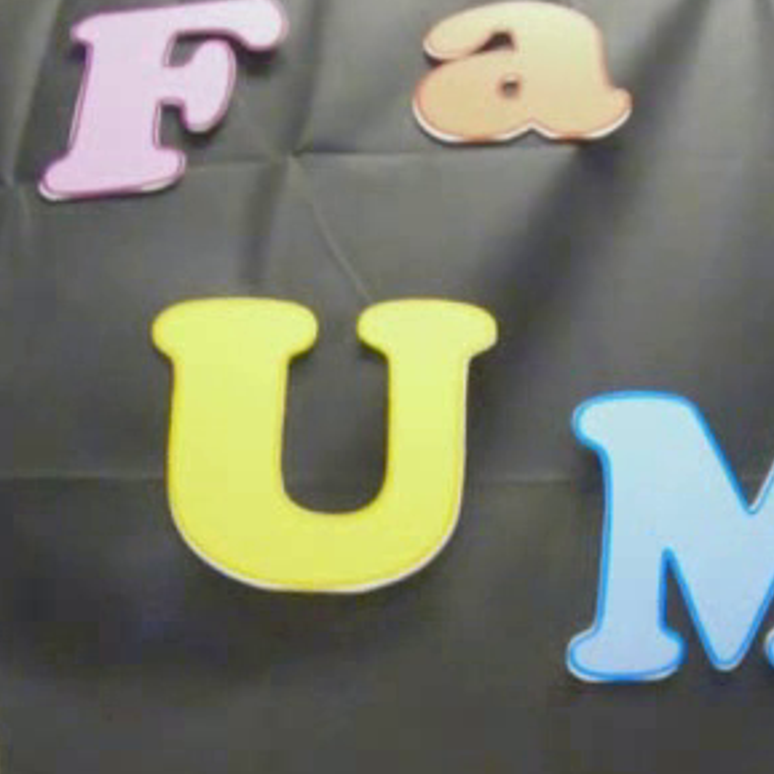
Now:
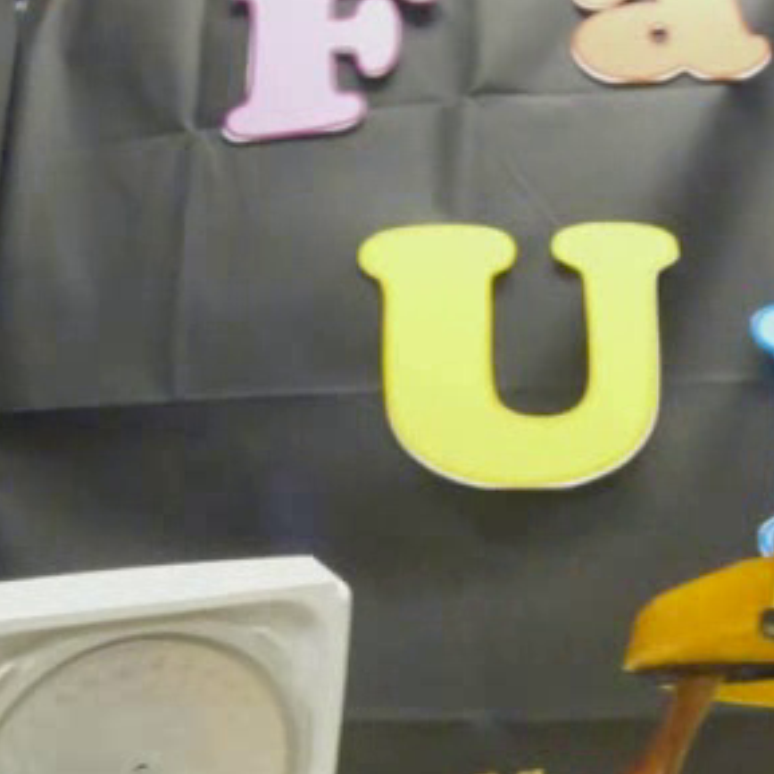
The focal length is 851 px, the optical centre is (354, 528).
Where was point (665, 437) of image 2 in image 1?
[468, 541]
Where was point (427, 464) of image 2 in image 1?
[209, 560]
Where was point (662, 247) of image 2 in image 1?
[479, 329]
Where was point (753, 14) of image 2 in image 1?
[620, 66]
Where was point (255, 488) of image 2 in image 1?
[42, 575]
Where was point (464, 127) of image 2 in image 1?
[284, 188]
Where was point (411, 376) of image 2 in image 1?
[196, 465]
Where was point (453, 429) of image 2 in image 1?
[238, 525]
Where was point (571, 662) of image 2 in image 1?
[358, 772]
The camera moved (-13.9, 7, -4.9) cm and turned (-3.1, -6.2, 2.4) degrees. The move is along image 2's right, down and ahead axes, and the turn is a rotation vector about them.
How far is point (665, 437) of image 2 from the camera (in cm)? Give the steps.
Match in image 1: (468, 541)
Lens distortion: too large to triangulate
Depth ≈ 88.4 cm
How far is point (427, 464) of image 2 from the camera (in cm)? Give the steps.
Match in image 1: (209, 560)
Lens distortion: too large to triangulate
Depth ≈ 93.3 cm
